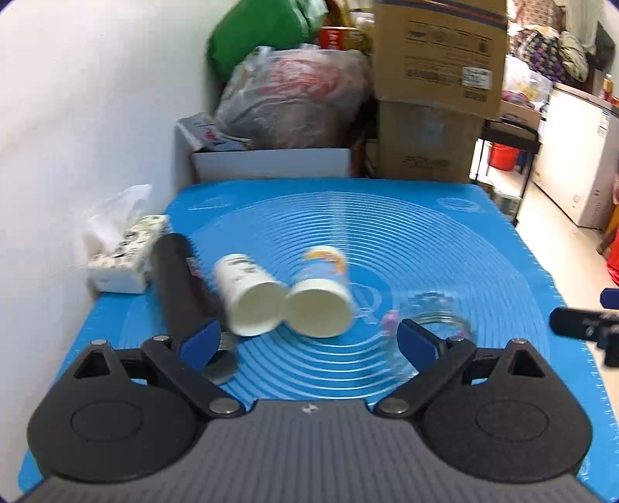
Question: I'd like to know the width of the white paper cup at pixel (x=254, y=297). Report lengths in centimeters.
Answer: 6.1cm.

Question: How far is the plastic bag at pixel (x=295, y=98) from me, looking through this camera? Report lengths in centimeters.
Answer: 58.8cm.

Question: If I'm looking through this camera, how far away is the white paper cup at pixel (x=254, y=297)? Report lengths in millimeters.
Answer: 281mm.

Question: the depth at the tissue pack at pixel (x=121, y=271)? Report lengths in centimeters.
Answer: 33.0cm.

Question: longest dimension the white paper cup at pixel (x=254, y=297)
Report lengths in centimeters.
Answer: 9.5cm.

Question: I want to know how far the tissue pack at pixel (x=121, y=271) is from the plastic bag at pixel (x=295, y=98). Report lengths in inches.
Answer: 19.8in.

